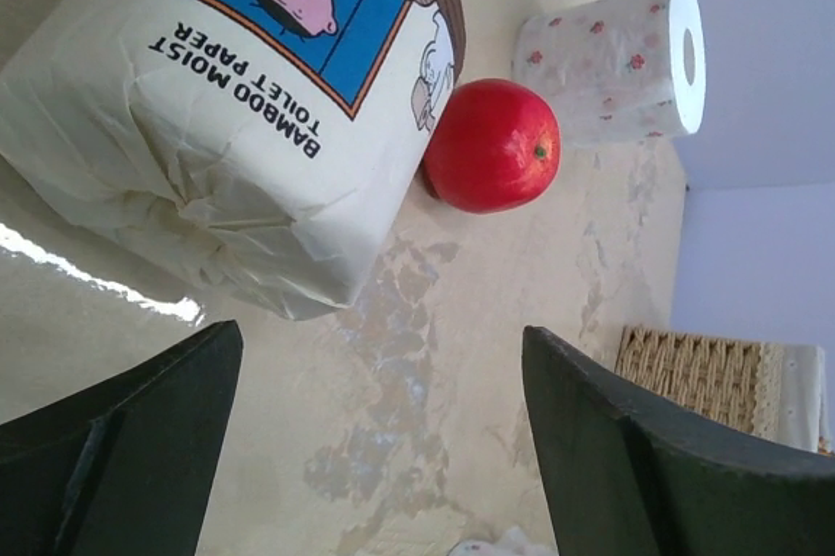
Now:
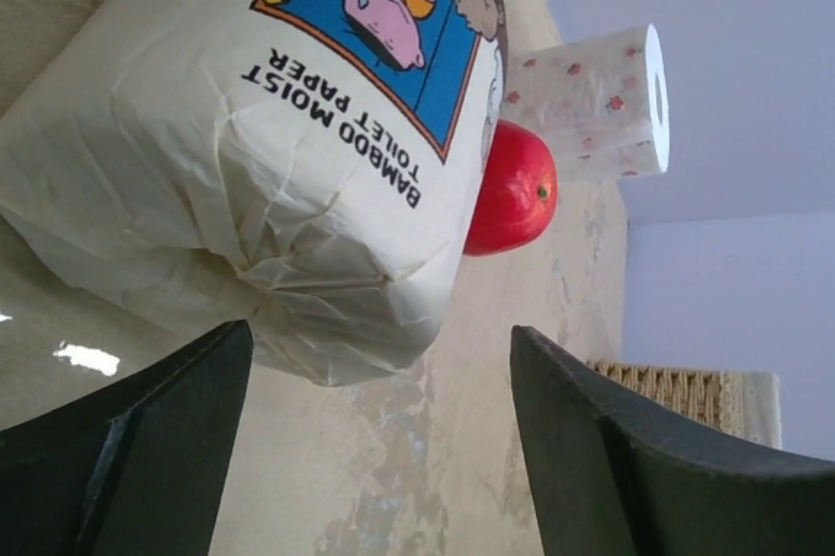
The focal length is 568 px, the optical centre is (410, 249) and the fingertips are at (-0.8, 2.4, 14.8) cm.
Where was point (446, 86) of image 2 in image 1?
[361, 50]
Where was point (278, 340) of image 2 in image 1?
[233, 274]
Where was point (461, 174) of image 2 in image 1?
[377, 130]
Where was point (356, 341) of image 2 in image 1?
[289, 276]
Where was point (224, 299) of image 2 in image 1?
[193, 239]
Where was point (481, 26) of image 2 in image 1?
out of view
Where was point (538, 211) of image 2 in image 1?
[534, 170]
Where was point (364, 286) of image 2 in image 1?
[274, 225]
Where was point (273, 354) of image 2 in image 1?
[241, 290]
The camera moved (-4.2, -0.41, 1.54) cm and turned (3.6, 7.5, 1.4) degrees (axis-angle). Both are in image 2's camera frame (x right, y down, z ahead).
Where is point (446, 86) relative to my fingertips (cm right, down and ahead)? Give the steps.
In image 1: (361, 50)
Lens distortion: small
With the camera's turn undone = (361, 50) rotated by (-3.6, -7.5, -1.4) degrees = (282, 88)
Shift in x = 282 - 446 = -164 px
Pixels from centre = 282 - 410 = -128 px
Depth = (focal length * move right - pixels from centre * move ahead) / shift = (568 * (-4.2) - (-128) * 1.54) / (-164) = (-2385.6 - (-197.12)) / (-164) = -2188.48 / (-164) = 13.3 cm
Right of the camera = (x - centre x) * depth / focal length = (446 - 410) * 13.3 / 568 = 0.8 cm
Down from the camera = (y - centre y) * depth / focal length = (86 - 249) * 13.3 / 568 = -3.8 cm
Offset = (right, down, depth) - fingertips = (0.8, -3.8, 13.3) - (-0.8, 2.4, 14.8) = (1.6, -6.2, -1.5) cm
Is that point where the fingertips would close? no
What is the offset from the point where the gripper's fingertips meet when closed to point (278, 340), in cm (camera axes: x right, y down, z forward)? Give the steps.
In image 1: (233, 274)
Lens distortion: small
With the camera's turn undone = (233, 274) rotated by (-3.6, -7.5, -1.4) degrees = (147, 318)
Shift in x = 147 - 278 = -131 px
Pixels from centre = 147 - 410 = -263 px
Depth = (focal length * move right - pixels from centre * move ahead) / shift = (568 * (-4.2) - (-263) * 1.54) / (-131) = (-2385.6 - (-405.02)) / (-131) = -1980.58 / (-131) = 15.1 cm
Right of the camera = (x - centre x) * depth / focal length = (278 - 410) * 15.1 / 568 = -3.5 cm
Down from the camera = (y - centre y) * depth / focal length = (340 - 249) * 15.1 / 568 = 2.4 cm
Offset = (right, down, depth) - fingertips = (-3.5, 2.4, 15.1) - (-0.8, 2.4, 14.8) = (-2.7, 0.0, 0.3) cm
Is that point where the fingertips would close? maybe
